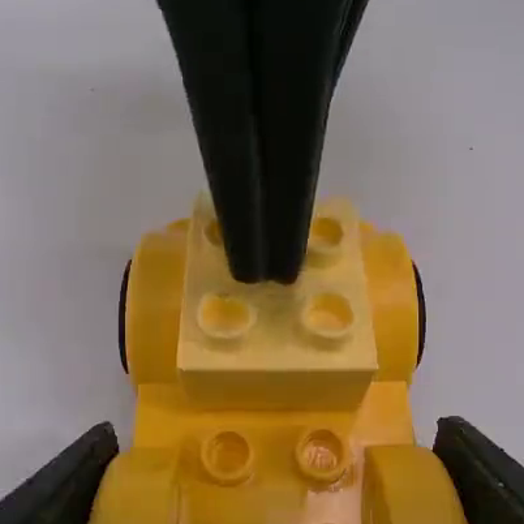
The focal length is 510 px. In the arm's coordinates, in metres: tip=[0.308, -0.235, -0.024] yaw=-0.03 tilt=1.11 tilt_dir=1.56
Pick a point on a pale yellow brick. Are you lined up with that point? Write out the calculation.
Pale yellow brick: at (276, 347)
Where the gripper would land if lowered vertically: (279, 448)
Gap right in the image: about 0.001 m
Gap up in the image: about 0.007 m
Image right, in the arm's axes = (cos(yaw), sin(yaw)) = (cos(-0.03), sin(-0.03)) = (1.000, -0.030)
Image up, in the arm's axes = (-sin(yaw), cos(yaw)) = (0.030, 1.000)
Move = gap right * image right + gap up * image up = 0.001 * (1.000, -0.030) + 0.007 * (0.030, 1.000) = (0.001, 0.007) m
Target = tip + move = (0.308, -0.235) + (0.001, 0.007) = (0.309, -0.228) m
Distance to move = sqrt(0.001^2 + 0.007^2) = 0.007 m
Lined up (within 0.02 m)? 0.007 < 0.02, so yes
